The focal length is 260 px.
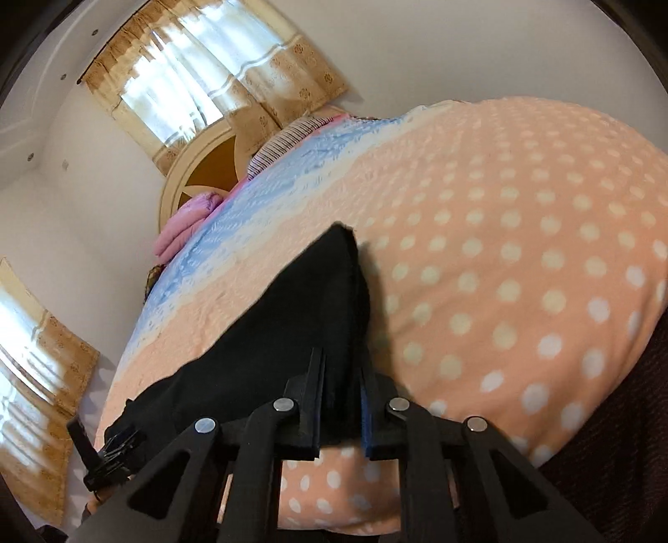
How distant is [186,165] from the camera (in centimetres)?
155.1

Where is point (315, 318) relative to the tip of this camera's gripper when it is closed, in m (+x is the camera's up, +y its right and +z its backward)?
(0.020, -0.012, -0.006)

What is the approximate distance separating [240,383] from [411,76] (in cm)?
214.7

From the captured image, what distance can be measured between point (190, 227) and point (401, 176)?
1651mm

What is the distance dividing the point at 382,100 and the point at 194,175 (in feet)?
5.051

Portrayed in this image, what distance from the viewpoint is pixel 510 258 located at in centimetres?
8.3

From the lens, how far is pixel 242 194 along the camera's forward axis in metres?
1.137

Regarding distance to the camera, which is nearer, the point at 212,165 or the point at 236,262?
the point at 236,262

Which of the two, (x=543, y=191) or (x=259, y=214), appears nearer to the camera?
(x=543, y=191)

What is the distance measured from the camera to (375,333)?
0.374 ft

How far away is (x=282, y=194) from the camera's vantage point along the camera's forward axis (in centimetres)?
61.4

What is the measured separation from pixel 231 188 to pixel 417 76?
5.398 ft

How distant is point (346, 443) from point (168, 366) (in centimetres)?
38.9

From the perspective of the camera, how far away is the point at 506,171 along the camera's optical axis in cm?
10.8

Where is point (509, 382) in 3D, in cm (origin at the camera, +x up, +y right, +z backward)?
(-3.0, 5.4, -6.3)

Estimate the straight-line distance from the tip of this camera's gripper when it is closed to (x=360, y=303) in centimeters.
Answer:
3.2

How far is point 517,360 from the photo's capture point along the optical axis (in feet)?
0.211

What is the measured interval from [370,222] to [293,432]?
144 mm

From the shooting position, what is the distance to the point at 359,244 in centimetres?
16.5

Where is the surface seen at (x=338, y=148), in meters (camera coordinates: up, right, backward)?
(0.336, 0.005, -0.557)

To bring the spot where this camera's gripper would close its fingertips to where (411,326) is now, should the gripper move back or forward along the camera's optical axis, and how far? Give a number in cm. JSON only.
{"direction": "back", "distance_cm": 2.7}

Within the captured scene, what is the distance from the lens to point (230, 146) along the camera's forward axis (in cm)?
154.6

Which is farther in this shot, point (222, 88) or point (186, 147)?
point (186, 147)

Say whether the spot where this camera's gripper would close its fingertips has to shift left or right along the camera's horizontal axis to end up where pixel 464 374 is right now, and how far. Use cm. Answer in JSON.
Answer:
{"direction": "right", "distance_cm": 4.2}

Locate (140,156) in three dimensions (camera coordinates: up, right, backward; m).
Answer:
(1.075, -1.609, -1.423)

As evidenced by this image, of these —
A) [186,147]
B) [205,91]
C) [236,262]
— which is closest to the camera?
[236,262]

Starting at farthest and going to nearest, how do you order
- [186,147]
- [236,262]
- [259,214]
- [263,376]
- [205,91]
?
[186,147]
[205,91]
[259,214]
[236,262]
[263,376]
